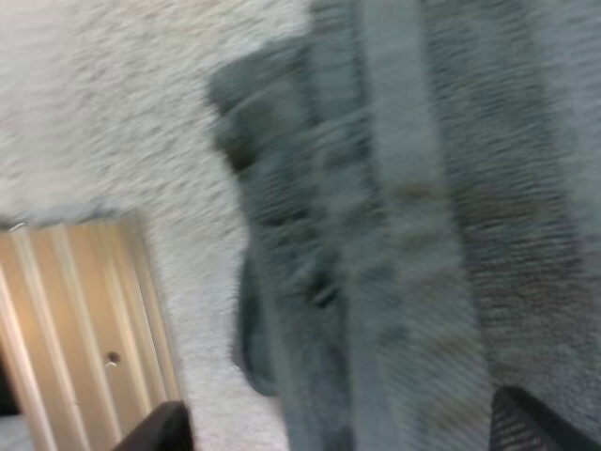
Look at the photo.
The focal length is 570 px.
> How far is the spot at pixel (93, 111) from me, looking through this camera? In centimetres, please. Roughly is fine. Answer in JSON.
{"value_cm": 22}
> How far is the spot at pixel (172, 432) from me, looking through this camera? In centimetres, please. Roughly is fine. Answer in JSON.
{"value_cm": 13}
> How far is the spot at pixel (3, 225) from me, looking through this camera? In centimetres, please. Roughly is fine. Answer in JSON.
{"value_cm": 23}
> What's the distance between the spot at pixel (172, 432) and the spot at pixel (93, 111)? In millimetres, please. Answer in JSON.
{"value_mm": 136}
